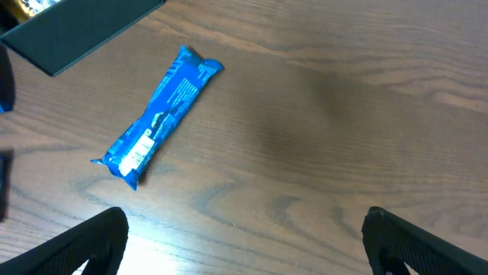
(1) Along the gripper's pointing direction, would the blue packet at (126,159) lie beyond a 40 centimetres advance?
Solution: No.
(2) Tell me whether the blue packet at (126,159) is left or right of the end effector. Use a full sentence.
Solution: Horizontally, the blue packet at (126,159) is offset from the gripper to the left.
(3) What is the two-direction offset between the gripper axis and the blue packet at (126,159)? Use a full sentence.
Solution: To center the blue packet at (126,159) on the tool axis, the gripper moves 12.6 centimetres to the left and 6.2 centimetres down.
